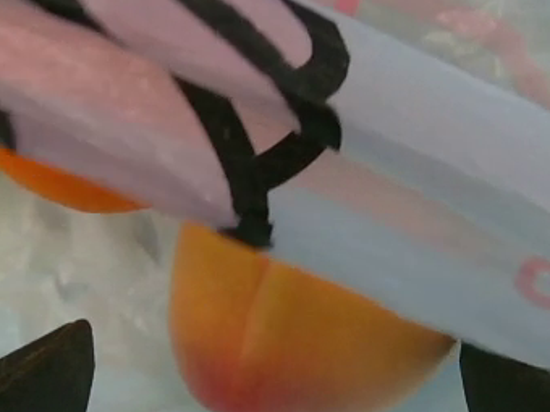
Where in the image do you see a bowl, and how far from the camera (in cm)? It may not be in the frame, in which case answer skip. skip
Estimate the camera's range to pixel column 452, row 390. 20.1 cm.
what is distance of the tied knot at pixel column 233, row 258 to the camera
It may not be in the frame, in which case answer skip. skip
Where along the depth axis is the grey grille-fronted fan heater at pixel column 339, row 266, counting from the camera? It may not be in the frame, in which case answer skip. skip
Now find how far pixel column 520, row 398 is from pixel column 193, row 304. 6.7 cm.
